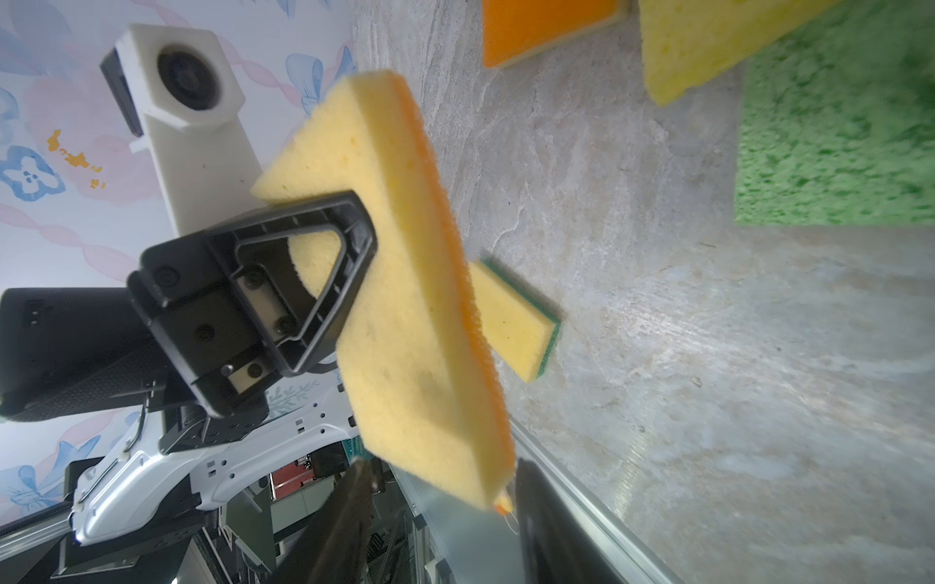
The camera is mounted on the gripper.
the orange sponge at column 524, row 25 lateral offset from jaws (cm; use signs: + is left) = -6.2
Wrist camera up/down from the gripper's centerline toward the orange sponge at column 524, row 25 = up
tool-frame planar TCP move to the orange-faced sponge at column 414, row 351 (cm; use signs: + is left and up) = 0.8, 2.7
